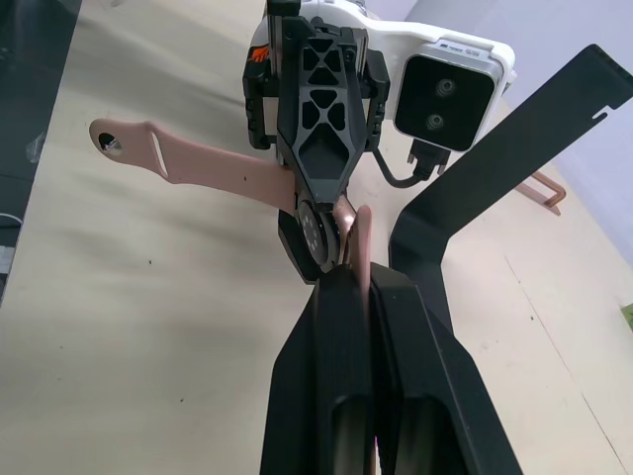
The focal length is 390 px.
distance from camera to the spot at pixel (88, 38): 254mm
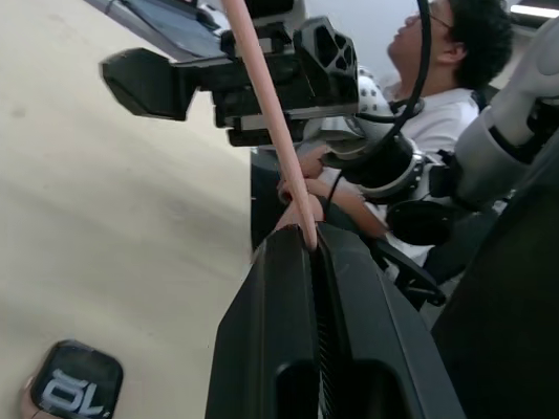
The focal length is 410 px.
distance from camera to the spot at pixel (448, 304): 266mm
